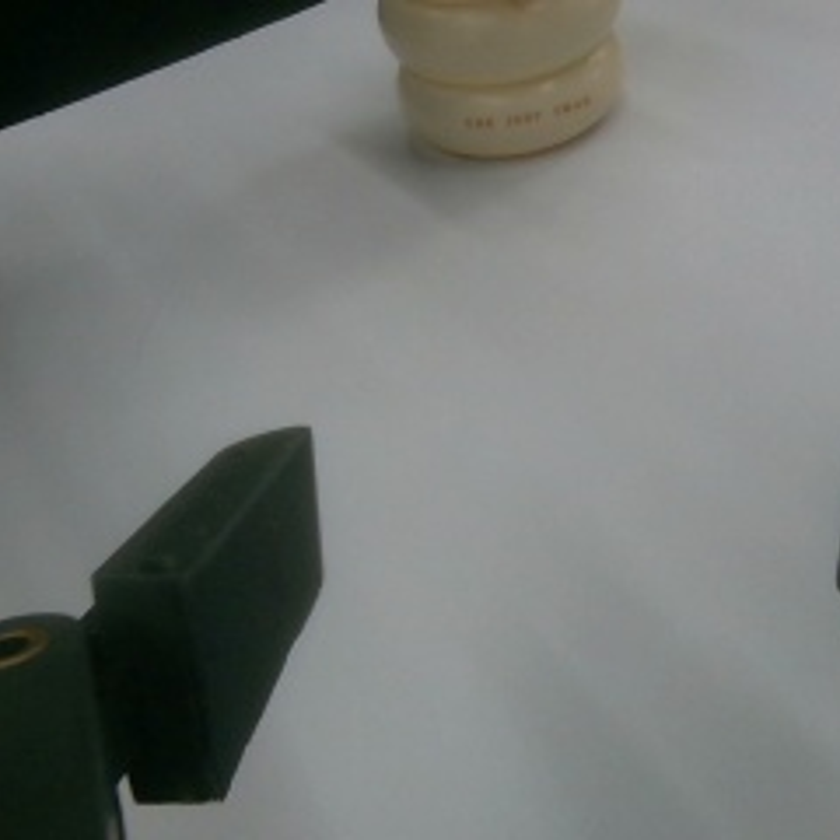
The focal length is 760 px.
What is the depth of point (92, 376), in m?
0.27
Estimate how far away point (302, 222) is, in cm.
32.2
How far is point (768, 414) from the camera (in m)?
0.22
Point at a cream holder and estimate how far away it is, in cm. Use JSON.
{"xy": [512, 68], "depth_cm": 29.7}
